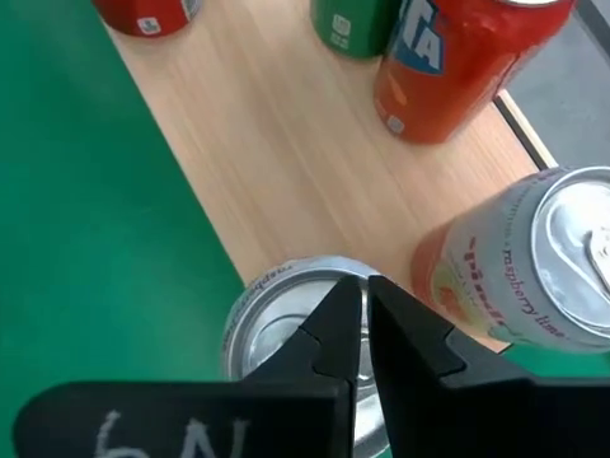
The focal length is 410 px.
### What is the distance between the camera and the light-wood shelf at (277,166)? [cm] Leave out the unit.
25

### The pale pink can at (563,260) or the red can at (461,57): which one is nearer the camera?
pale pink can

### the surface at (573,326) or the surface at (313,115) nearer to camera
surface at (573,326)

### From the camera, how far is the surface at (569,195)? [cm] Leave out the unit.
13

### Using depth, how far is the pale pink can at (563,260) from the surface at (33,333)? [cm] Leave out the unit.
30

